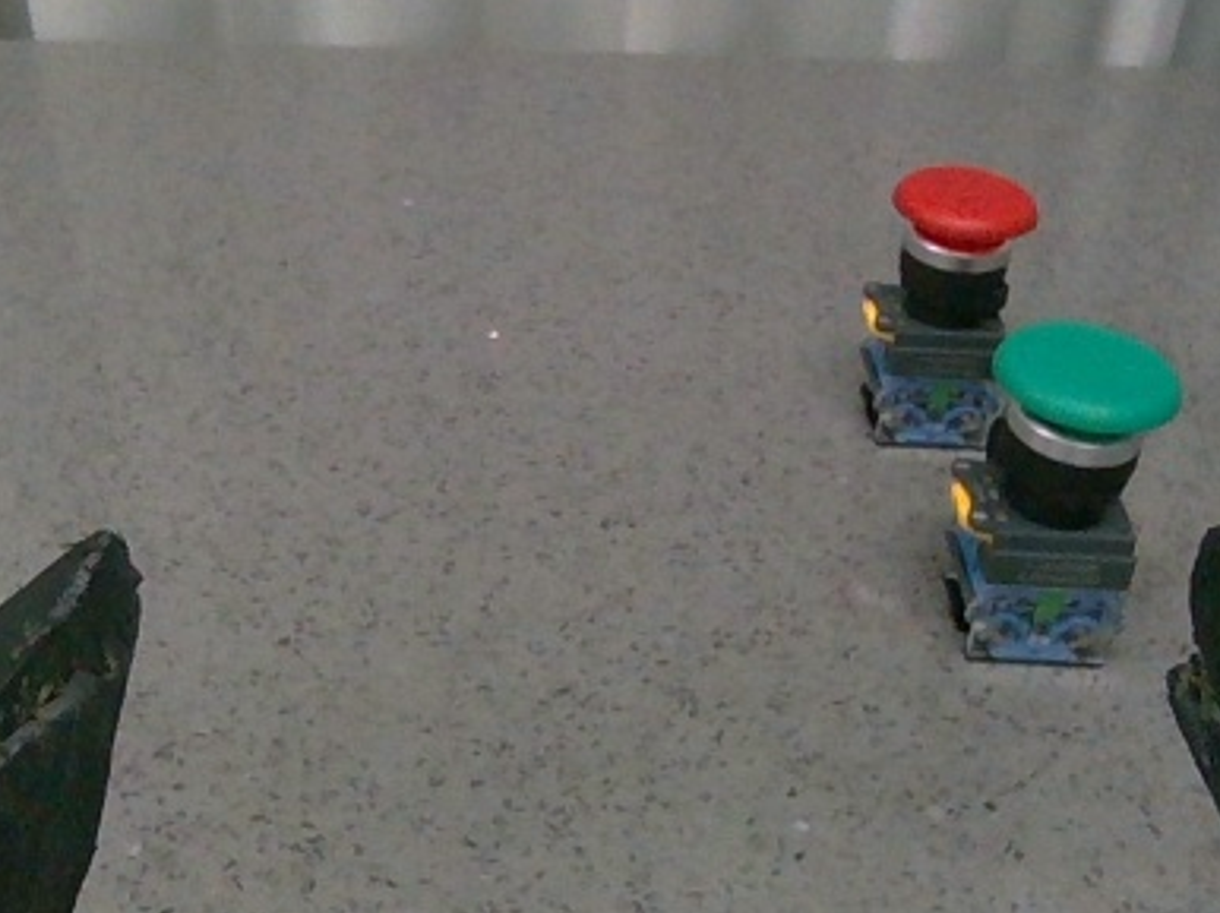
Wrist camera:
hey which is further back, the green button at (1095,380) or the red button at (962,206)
The red button
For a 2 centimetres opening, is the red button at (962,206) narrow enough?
No
